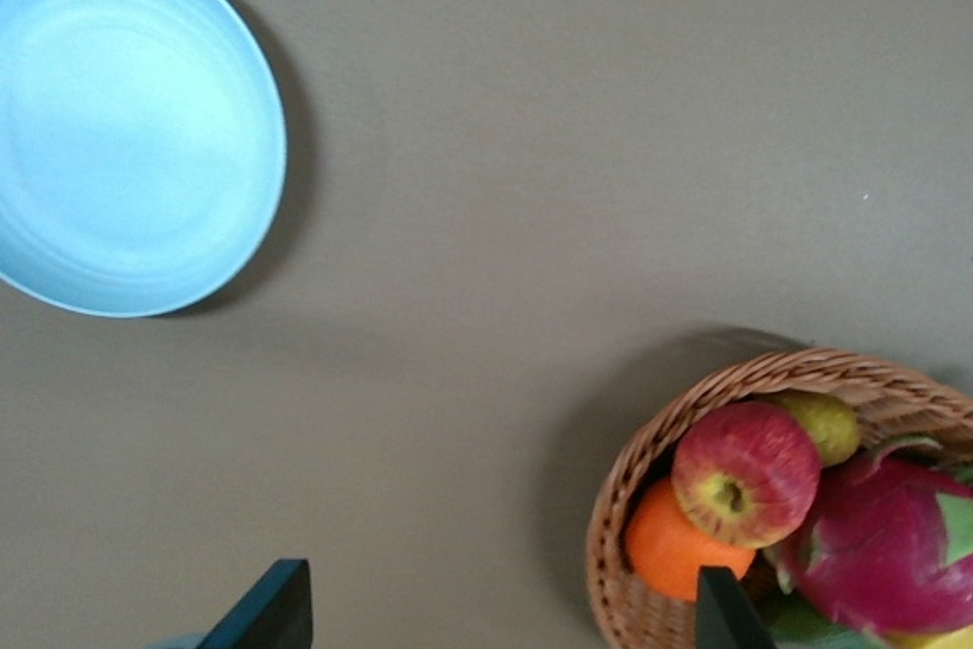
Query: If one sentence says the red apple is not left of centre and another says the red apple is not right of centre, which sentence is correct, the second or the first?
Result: The first
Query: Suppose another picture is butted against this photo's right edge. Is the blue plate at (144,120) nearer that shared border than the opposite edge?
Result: No
